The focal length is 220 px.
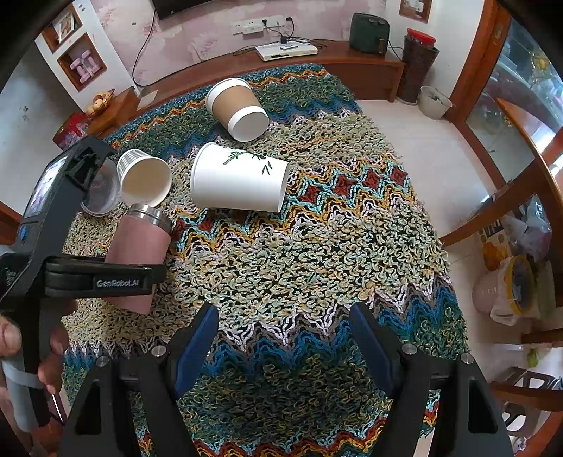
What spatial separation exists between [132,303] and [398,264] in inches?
10.20

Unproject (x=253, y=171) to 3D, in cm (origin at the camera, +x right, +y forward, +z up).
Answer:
(-2.7, 18.2, 6.8)

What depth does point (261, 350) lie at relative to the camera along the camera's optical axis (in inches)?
7.57

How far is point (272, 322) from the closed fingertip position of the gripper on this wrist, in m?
0.078

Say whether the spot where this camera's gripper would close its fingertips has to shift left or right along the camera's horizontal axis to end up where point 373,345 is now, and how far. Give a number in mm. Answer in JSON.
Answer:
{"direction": "right", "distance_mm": 38}

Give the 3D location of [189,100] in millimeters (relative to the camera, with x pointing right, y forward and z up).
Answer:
(-191, 328, 296)

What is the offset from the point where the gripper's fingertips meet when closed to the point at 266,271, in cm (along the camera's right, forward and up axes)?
(-1.9, 8.3, 1.3)

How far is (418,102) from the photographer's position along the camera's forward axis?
113.5cm

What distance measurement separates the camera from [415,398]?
49mm

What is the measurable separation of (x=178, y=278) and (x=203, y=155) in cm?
13.2

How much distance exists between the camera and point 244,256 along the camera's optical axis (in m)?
0.218

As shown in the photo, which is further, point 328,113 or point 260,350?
point 328,113

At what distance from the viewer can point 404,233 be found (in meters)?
0.214

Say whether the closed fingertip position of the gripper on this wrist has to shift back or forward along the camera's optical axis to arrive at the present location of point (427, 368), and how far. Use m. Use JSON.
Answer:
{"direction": "back", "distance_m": 0.069}

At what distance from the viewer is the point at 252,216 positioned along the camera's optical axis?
0.233m

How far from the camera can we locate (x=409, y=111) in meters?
1.144

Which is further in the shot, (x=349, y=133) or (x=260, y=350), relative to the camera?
(x=349, y=133)

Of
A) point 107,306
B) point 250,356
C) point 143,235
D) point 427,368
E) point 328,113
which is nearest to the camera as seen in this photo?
point 427,368

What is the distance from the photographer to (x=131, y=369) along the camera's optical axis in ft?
0.202

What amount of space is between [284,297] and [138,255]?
0.467 ft

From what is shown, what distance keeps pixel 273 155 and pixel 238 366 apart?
24.5 centimetres

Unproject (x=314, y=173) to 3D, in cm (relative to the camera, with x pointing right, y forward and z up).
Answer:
(3.5, 24.2, 8.7)

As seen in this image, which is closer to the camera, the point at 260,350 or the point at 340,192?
the point at 260,350

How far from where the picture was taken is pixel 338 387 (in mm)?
173

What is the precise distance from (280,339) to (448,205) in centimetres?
119.3

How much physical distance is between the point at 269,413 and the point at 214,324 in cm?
13.9

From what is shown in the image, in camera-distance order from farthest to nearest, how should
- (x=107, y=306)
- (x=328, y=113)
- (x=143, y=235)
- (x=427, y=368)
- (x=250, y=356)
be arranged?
1. (x=328, y=113)
2. (x=107, y=306)
3. (x=250, y=356)
4. (x=143, y=235)
5. (x=427, y=368)
